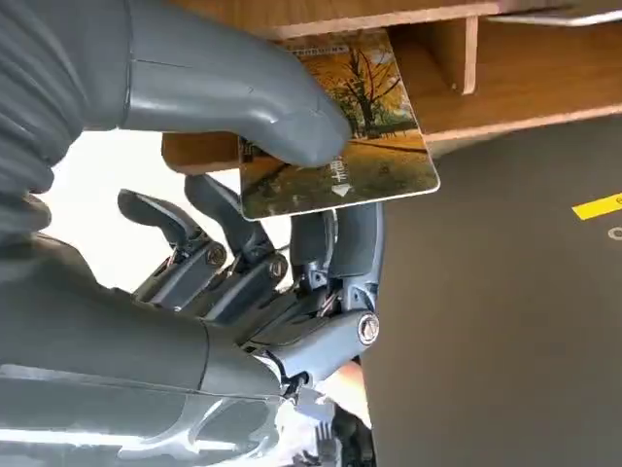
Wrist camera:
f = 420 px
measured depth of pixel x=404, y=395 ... 19 cm
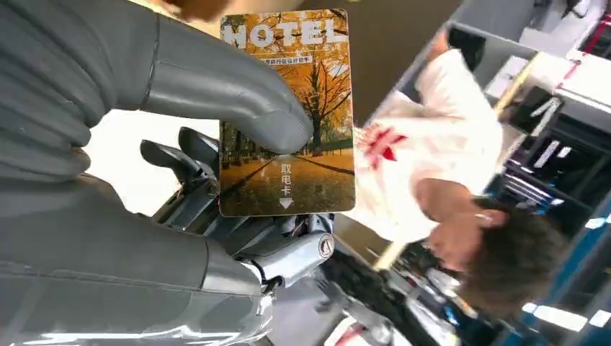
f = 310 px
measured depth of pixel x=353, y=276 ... 189 cm
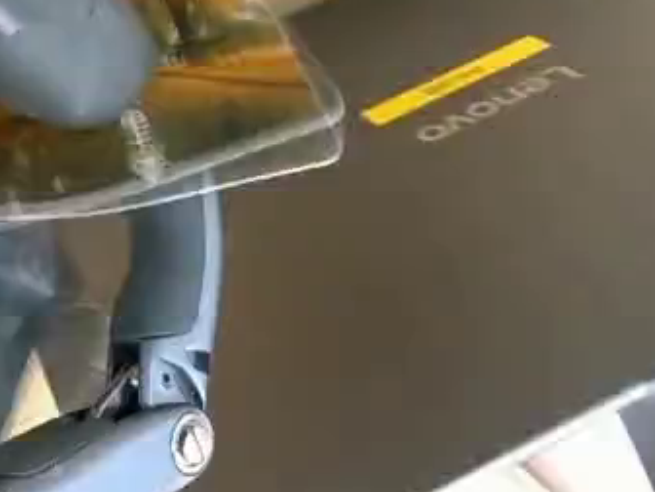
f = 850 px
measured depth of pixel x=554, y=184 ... 27 cm
